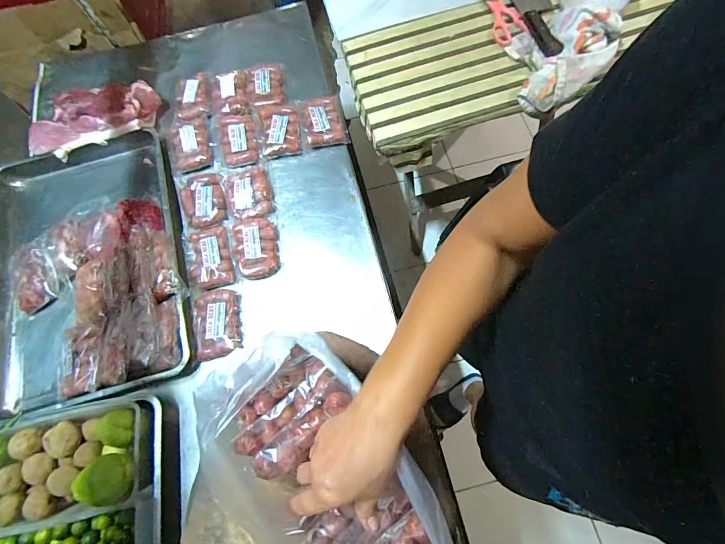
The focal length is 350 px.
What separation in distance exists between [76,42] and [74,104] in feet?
2.990

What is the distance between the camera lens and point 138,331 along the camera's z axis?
0.642m

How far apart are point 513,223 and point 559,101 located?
2.004 feet

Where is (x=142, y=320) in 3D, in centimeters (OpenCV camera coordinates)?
(-40.9, 9.1, 65.1)

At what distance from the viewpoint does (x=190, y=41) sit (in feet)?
3.139

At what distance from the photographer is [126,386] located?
639 mm

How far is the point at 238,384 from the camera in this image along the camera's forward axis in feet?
1.184

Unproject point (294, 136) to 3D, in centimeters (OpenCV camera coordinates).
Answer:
(-15.8, -31.6, 81.5)

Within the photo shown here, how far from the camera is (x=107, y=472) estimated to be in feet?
1.729

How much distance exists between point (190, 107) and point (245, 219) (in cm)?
33.9

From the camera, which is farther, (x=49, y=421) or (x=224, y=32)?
(x=224, y=32)

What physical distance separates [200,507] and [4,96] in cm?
193.9

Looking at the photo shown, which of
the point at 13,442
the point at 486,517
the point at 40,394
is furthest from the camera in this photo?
the point at 486,517

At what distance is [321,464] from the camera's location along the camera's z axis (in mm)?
329

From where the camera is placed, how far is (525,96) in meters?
0.733

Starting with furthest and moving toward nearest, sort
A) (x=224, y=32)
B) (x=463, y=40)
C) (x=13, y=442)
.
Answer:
(x=224, y=32)
(x=463, y=40)
(x=13, y=442)

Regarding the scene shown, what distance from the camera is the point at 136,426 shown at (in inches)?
23.36

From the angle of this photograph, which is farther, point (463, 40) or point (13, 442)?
point (463, 40)

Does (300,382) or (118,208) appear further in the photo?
(118,208)

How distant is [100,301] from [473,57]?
37.38 inches

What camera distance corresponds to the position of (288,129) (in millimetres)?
818

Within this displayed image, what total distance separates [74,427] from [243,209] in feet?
1.624

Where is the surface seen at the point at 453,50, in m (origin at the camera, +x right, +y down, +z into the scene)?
(0.208, -0.505, 0.800)
